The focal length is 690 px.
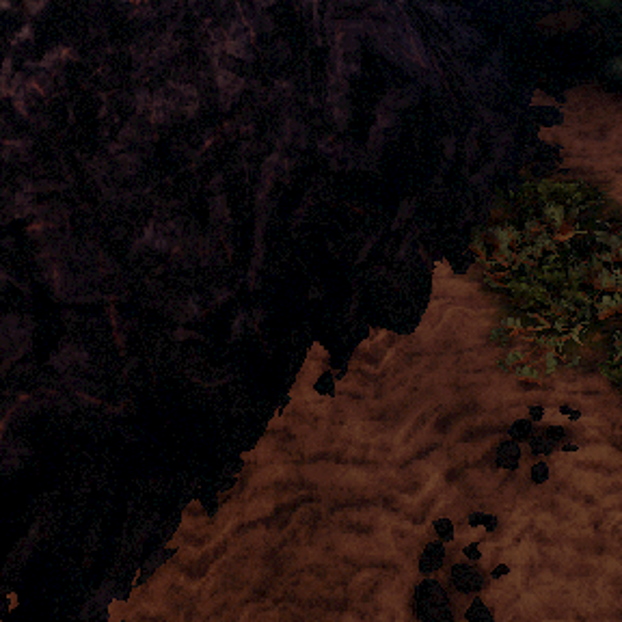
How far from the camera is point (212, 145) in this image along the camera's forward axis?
217 inches

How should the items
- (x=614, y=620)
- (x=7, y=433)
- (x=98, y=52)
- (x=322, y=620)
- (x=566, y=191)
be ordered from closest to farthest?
(x=614, y=620) < (x=322, y=620) < (x=7, y=433) < (x=98, y=52) < (x=566, y=191)

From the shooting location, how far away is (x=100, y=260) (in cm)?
510

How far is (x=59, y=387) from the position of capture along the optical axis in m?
4.84

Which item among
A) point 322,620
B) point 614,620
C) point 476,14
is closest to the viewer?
point 614,620

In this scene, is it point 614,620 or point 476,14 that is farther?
point 476,14

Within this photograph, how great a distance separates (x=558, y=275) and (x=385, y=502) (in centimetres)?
234

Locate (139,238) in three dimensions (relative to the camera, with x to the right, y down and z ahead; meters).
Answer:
(-1.34, -0.58, 5.26)

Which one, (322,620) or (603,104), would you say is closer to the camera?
(322,620)

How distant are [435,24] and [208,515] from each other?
539 cm

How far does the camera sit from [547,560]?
4086 millimetres

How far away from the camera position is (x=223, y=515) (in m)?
4.84

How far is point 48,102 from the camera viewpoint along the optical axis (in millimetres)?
4830

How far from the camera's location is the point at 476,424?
488 centimetres

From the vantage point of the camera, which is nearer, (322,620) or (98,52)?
(322,620)

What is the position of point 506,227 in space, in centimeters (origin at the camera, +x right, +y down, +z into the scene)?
(166, -75, 606)

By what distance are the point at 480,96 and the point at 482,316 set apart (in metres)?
2.77

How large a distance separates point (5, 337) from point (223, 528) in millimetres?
1936

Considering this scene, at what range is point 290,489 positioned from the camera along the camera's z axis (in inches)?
194

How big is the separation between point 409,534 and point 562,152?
14.3ft

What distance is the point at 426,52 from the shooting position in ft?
22.3

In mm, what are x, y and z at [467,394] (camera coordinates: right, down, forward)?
(1071, 533, 5098)

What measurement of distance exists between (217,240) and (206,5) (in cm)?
200
